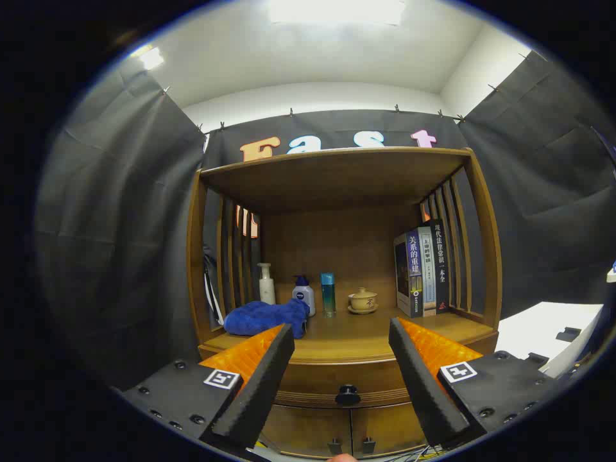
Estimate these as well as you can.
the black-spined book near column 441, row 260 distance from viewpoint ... 44.0 centimeters
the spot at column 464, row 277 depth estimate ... 36.7 centimeters
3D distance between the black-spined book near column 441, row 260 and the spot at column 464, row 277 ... 8.6 centimeters
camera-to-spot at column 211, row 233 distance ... 120.0 centimeters
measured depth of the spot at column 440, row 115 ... 109.2 centimeters
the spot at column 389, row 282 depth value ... 62.5 centimeters
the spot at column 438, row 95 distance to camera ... 133.6 centimeters
